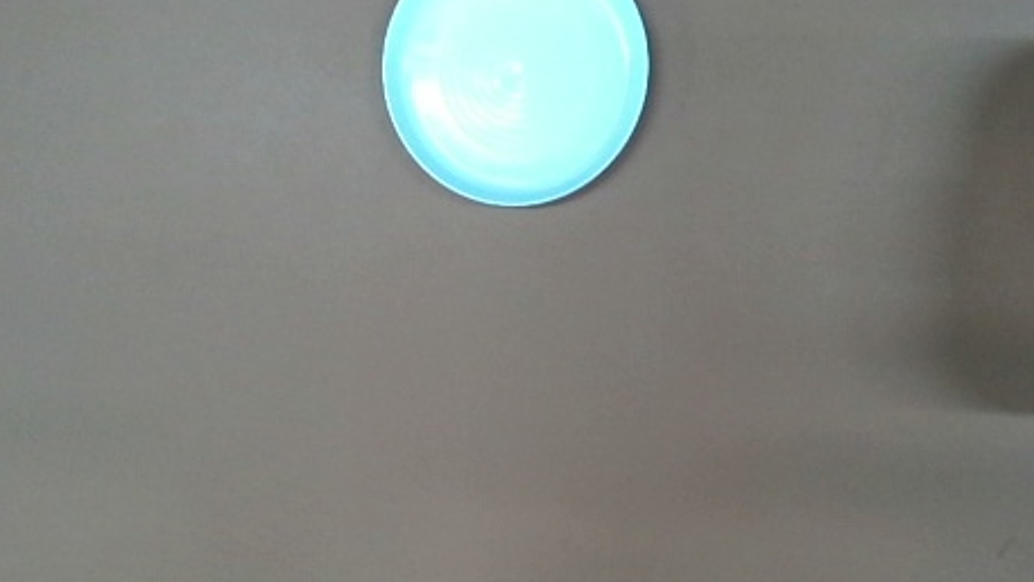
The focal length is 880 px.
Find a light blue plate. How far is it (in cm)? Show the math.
Location: (517, 50)
Edges: (383, 66), (648, 66)
Size in the image = 648 − 383 = 265 px
Actual size ≈ 18.5 cm
Distance from the camera = focal length × actual size ÷ size in the image = 880 × 18.5 ÷ 265 = 61.4 cm
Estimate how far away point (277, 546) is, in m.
0.710
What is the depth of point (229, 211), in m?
0.662
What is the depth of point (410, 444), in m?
0.682
